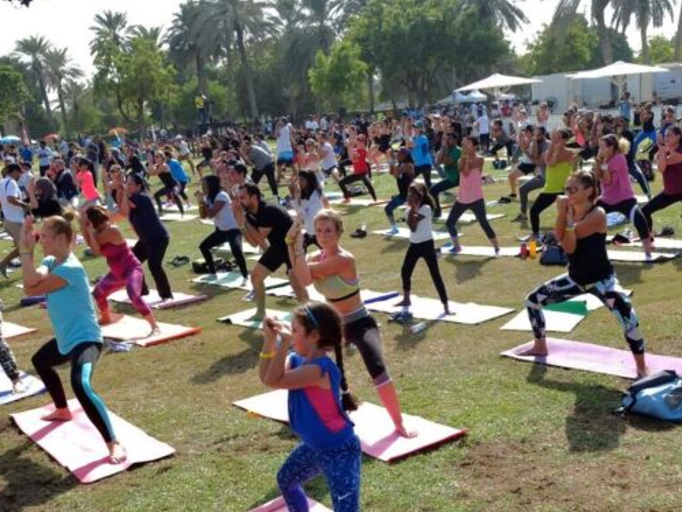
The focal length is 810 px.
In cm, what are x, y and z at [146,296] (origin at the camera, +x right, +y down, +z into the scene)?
(-283, 60, 1217)

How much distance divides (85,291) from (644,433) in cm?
438

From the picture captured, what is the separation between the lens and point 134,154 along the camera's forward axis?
22.1 m

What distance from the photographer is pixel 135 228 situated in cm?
1103

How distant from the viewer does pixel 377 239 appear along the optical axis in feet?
50.9

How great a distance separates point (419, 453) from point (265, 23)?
56764 millimetres

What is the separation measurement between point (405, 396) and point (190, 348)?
330 centimetres

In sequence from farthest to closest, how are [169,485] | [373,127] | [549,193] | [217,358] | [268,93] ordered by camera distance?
[268,93] > [373,127] > [549,193] > [217,358] > [169,485]

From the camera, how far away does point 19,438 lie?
7.19 meters

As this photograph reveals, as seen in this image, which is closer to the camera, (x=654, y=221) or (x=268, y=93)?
(x=654, y=221)

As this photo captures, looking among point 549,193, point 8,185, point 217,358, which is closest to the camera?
point 217,358

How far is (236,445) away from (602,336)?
3.86 m

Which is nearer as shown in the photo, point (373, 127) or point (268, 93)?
point (373, 127)

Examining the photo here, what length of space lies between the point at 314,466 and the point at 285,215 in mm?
5541

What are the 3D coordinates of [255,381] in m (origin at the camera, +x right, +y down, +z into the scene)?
(-0.83, 1.23, 8.03)

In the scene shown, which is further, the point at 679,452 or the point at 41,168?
the point at 41,168

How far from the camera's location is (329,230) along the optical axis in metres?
6.05

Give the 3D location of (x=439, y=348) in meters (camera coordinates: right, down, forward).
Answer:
(1.03, 0.97, 8.35)

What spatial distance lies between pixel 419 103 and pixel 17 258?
45.0 m

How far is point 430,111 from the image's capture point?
2084 inches

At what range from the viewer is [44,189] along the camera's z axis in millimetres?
13055

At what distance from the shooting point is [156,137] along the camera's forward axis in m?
51.5

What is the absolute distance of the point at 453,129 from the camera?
17.0 m
